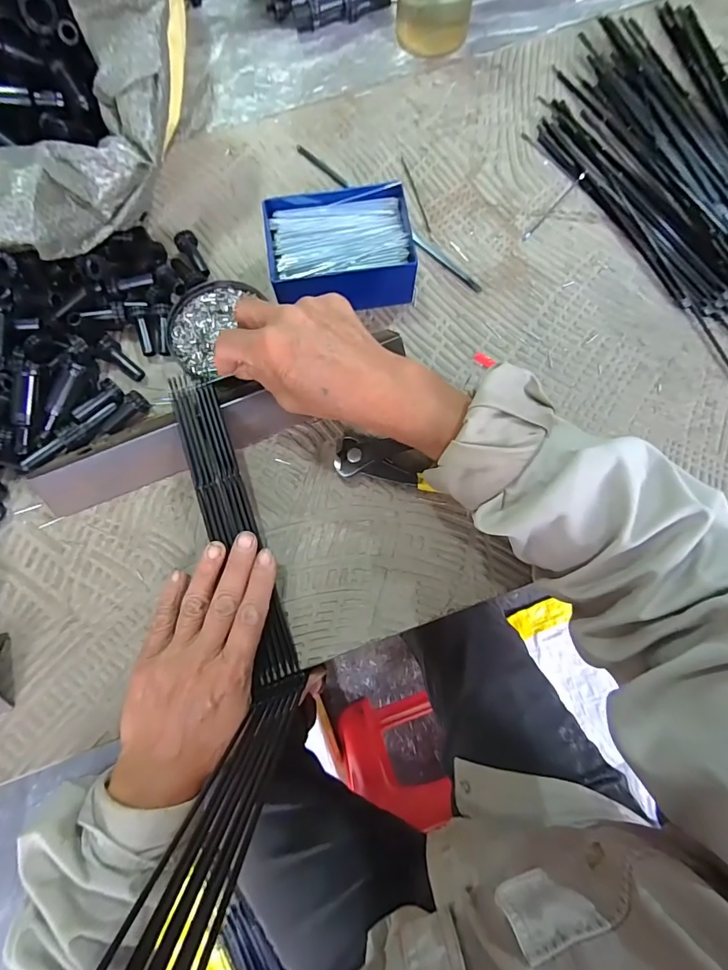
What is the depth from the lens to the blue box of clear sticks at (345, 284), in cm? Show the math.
Edge pixels: (266, 245), (414, 246)
Real size across the line of sight ≈ 11.7 cm
Apparent size = √((414 - 266)² + (246 - 245)²) = 148 px
Focal length ≈ 450 px
Depth = focal length · real size / apparent size = 450 · 11.7 / 148 = 35.6 cm
